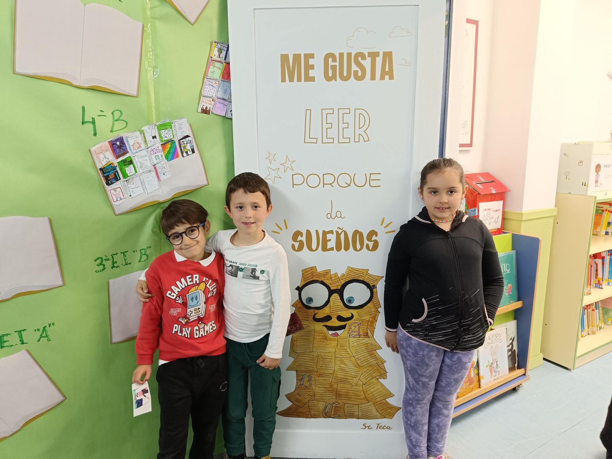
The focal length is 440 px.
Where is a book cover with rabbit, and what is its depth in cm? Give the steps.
Location: (492, 356)
Opposite edges: (487, 383), (498, 326)
Span in pixels = sqrt((498 - 487)**2 + (383 - 326)**2) = 58 px
True span ~ 30.2 cm
Distance = focal length * true span / span in pixels = 440 * 30.2 / 58 = 229.1 cm
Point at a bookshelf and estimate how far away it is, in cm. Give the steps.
Location: (522, 324)
Opposite edges: (489, 399), (539, 238)
Span in pixels = sqrt((539 - 489)**2 + (399 - 238)**2) = 169 px
True span ~ 89.8 cm
Distance = focal length * true span / span in pixels = 440 * 89.8 / 169 = 233.8 cm
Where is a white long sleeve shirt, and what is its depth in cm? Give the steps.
Location: (254, 290)
Opposite edges: (236, 229), (273, 358)
Span in pixels = sqrt((273 - 236)**2 + (358 - 229)**2) = 134 px
True span ~ 49.6 cm
Distance = focal length * true span / span in pixels = 440 * 49.6 / 134 = 162.9 cm
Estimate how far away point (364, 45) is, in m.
1.63
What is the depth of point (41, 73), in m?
1.35
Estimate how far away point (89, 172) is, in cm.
148.7
